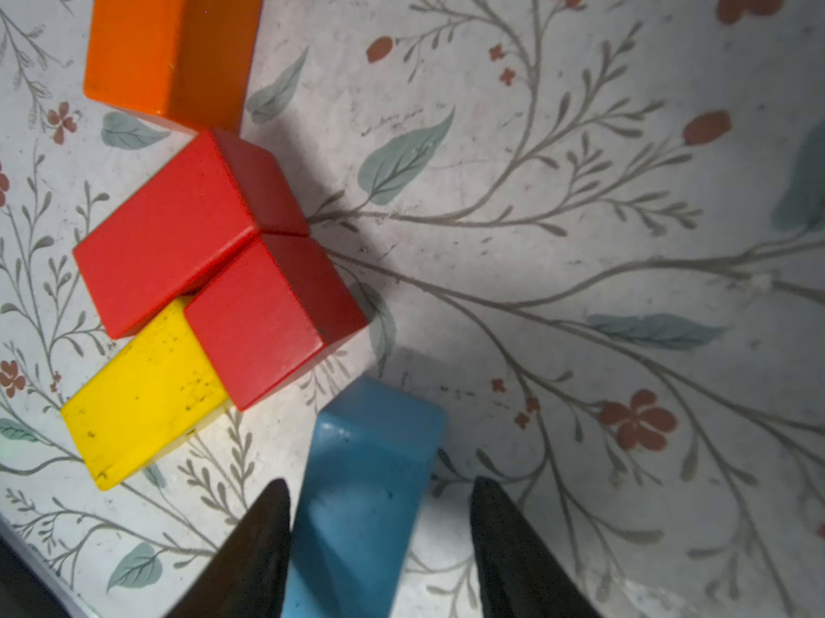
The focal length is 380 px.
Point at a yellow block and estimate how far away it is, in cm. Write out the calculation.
Location: (142, 400)
Endpoints: (114, 357), (180, 436)
Size in pixels = √((180 - 114)² + (436 - 357)²) = 103 px
Real size ≈ 2.8 cm
Distance from the camera = focal length × real size / size in pixels = 380 × 2.8 / 103 = 10.3 cm
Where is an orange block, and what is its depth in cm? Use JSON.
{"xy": [170, 29], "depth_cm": 9.4}
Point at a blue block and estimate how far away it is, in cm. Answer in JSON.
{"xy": [360, 499], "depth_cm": 8.7}
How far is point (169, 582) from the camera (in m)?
0.14
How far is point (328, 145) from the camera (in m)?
0.11
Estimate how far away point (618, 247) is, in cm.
9.4
